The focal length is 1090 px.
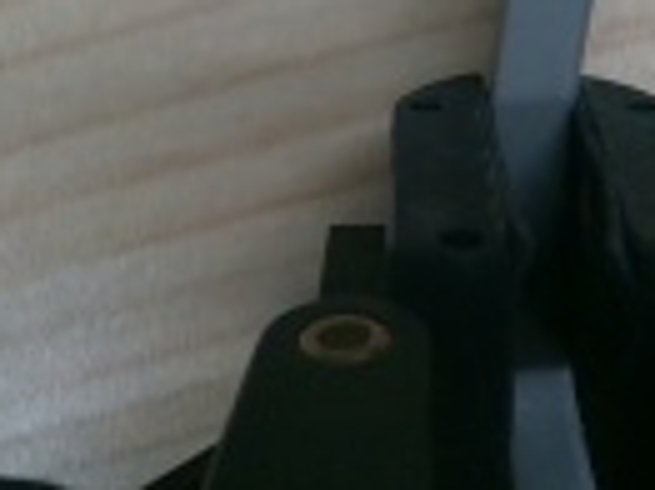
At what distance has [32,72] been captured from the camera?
10.5 cm

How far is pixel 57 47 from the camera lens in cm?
10.5

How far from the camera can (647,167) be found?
8.0cm

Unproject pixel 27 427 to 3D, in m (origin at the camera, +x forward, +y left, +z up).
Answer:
(0.112, 0.029, -0.017)

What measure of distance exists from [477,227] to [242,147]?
3.9 cm

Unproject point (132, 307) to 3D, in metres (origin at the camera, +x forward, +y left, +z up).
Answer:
(0.110, 0.019, -0.006)

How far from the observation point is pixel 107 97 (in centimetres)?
10.6

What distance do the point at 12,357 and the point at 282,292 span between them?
2.7 centimetres

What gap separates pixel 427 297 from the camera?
74 mm

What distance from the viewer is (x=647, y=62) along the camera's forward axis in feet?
0.361

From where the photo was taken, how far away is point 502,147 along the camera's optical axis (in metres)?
0.090

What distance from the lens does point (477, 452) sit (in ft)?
0.258

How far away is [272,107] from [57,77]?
21 mm

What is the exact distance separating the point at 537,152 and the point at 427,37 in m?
0.024

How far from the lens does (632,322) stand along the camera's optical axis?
2.90 inches

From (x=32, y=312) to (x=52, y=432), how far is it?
0.040 feet

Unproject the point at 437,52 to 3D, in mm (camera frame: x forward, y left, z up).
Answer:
(108, -11, 20)
